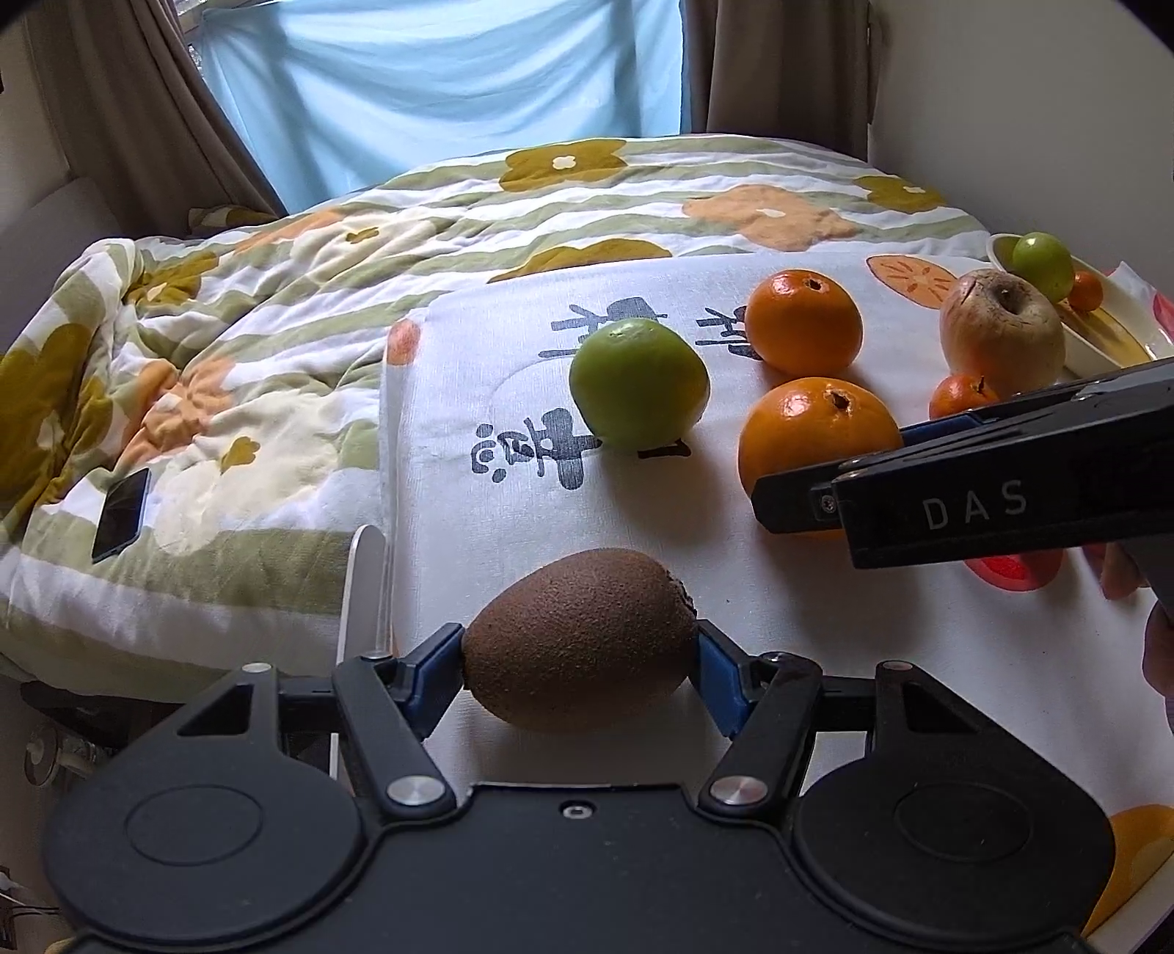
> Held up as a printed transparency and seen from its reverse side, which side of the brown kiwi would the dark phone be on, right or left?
Right.
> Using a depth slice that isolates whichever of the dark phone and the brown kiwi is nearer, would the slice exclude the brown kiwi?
No.
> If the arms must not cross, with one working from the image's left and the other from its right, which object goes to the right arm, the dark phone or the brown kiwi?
The brown kiwi.
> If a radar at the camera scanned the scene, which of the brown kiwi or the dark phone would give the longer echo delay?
The dark phone.
